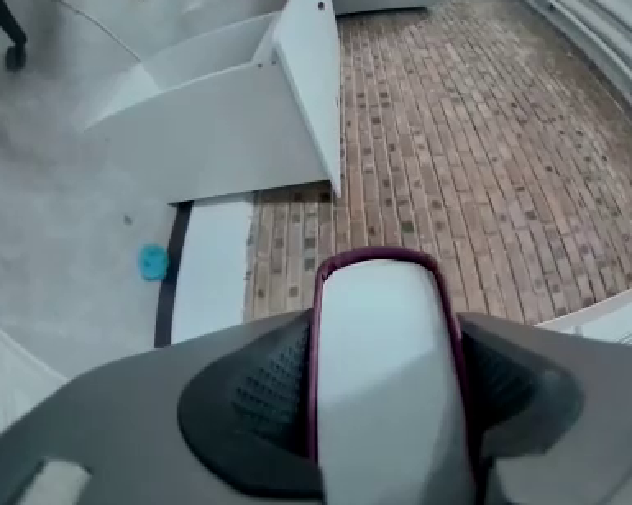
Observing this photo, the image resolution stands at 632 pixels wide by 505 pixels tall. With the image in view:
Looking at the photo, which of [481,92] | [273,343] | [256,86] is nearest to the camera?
[273,343]

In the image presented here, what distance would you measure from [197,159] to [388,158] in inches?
27.22

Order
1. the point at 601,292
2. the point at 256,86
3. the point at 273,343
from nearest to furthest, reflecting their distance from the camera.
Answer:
the point at 273,343, the point at 256,86, the point at 601,292

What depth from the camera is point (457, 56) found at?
974 millimetres

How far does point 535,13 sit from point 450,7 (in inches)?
31.89

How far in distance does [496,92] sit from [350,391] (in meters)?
1.413

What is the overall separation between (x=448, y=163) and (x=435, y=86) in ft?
1.655

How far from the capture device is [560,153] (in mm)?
677

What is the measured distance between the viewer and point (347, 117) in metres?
1.037

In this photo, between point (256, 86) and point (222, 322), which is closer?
point (256, 86)

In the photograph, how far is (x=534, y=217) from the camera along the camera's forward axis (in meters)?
0.677

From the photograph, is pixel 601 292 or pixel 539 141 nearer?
pixel 601 292

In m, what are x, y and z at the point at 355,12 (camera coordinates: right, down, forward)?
(0.188, -1.720, 1.266)

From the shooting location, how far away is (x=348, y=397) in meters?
0.083

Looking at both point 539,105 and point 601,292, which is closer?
point 601,292

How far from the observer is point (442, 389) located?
7.5 centimetres

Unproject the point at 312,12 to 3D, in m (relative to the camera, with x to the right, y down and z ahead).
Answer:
(-0.059, -0.760, 0.582)

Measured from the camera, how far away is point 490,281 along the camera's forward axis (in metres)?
0.690

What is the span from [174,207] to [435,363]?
46.94 inches

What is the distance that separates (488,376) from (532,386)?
0.022 metres

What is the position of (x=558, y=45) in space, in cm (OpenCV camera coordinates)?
(161.8, -136.6, 78.0)

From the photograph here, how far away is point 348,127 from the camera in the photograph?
1.016 meters

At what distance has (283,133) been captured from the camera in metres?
0.608
